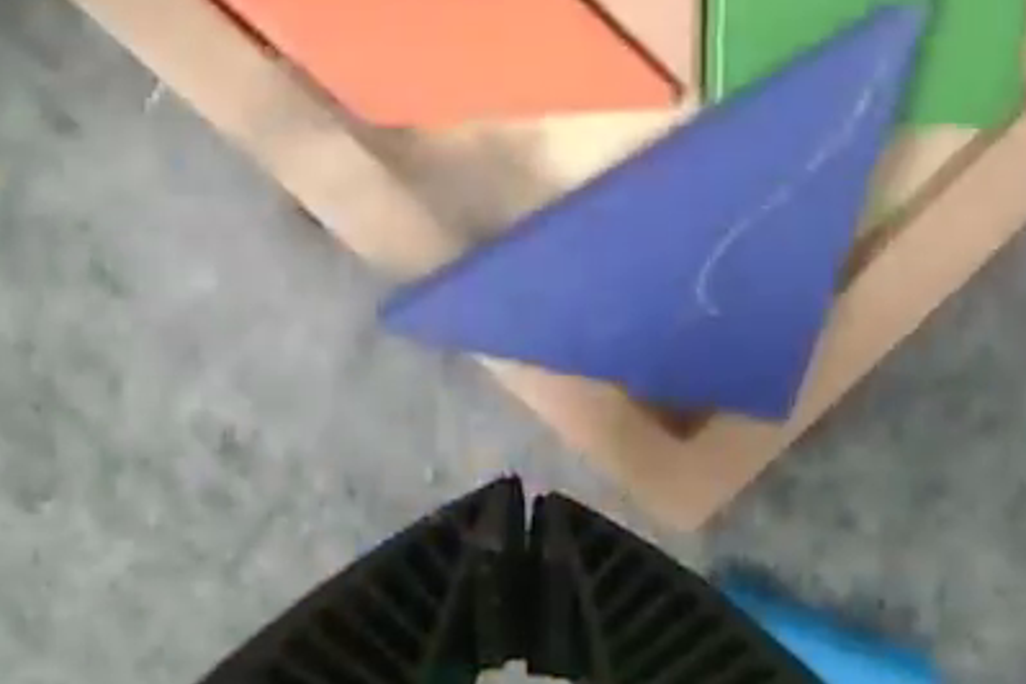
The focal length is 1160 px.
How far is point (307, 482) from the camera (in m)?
0.150
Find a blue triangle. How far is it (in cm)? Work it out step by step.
Position in the image: (675, 281)
Edge pixels: (646, 150), (794, 400)
Size in the image = √((794 - 646)² + (400 - 150)²) = 291 px
Actual size ≈ 3.3 cm
Distance from the camera = focal length · actual size / size in the image = 1160 · 3.3 / 291 = 13.2 cm
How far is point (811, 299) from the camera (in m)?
0.133
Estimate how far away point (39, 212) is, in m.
0.139
